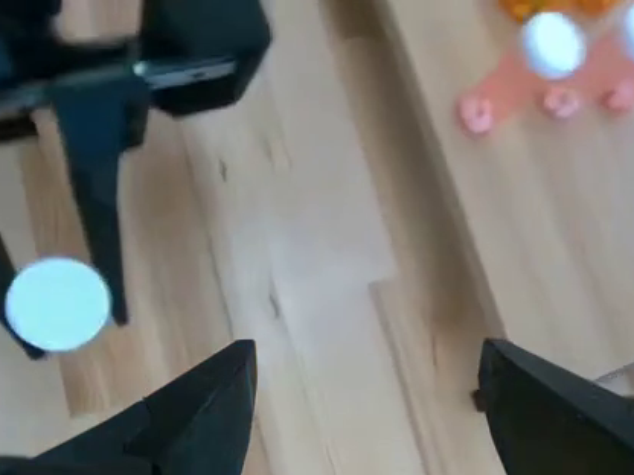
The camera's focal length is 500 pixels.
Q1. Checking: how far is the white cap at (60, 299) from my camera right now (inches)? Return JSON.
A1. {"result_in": 5.5}

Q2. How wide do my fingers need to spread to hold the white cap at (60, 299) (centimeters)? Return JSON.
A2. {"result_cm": 2.6}

